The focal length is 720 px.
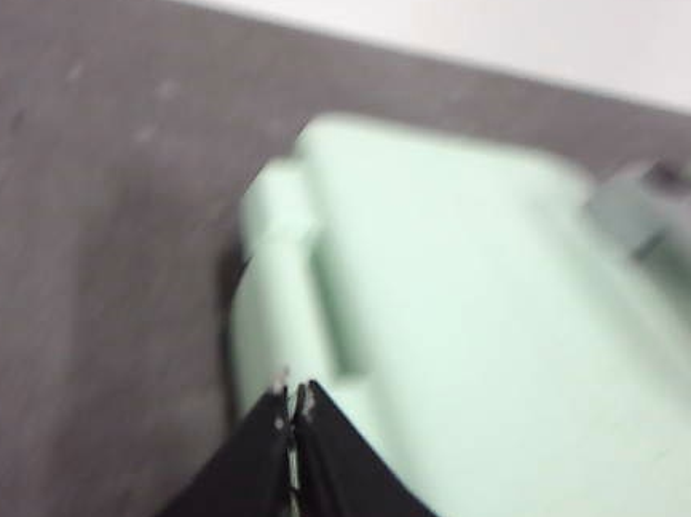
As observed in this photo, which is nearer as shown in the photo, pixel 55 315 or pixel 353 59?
pixel 55 315

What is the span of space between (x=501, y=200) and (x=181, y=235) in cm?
17.2

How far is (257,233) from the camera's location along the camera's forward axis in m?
0.300

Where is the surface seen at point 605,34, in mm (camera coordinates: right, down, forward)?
(285, -247, 814)

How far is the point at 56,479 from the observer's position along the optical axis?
0.262 m

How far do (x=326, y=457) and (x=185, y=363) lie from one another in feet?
0.795

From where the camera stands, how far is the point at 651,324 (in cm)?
29.9

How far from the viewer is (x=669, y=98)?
2.945ft

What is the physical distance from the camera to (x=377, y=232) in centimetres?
29.7

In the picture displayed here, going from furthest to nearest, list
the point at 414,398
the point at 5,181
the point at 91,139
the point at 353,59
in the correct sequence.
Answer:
the point at 353,59 → the point at 91,139 → the point at 5,181 → the point at 414,398

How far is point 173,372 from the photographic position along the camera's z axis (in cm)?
31.8

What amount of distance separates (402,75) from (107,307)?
0.455m

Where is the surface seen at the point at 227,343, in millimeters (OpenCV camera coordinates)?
(-56, 41, 343)

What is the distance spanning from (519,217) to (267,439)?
0.866ft

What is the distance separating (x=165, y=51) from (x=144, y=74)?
0.171ft

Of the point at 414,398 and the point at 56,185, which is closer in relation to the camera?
the point at 414,398

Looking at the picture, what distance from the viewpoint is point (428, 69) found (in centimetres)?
74.3

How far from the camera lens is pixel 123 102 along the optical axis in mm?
491

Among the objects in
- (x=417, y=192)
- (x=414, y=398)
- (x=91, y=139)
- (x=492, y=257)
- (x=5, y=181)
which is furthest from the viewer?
(x=91, y=139)

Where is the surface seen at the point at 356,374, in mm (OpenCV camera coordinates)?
(4, 38, 242)

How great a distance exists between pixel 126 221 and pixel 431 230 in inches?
6.93

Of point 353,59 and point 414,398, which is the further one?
point 353,59

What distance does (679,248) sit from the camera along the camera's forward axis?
0.985 ft
